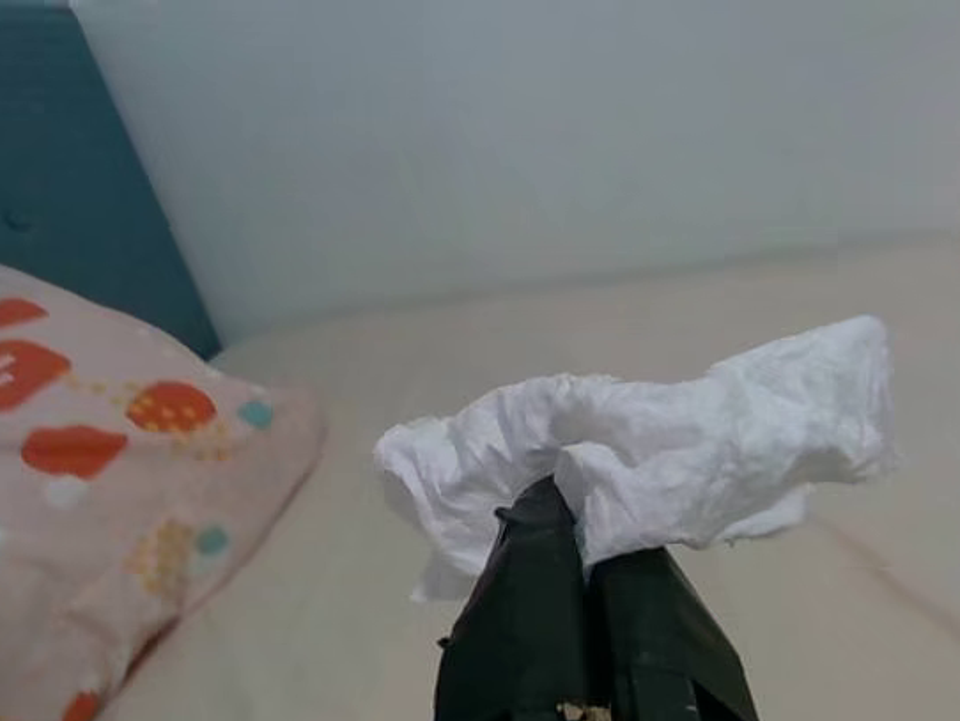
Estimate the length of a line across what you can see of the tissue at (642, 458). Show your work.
Physical size ≈ 7.3 cm
Edges: (399, 508), (892, 407)
Size in the image = sqrt((892 - 399)^2 + (508 - 407)^2) = 503 px
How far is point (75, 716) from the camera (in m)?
0.43
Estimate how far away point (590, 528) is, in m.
0.08
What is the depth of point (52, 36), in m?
0.83
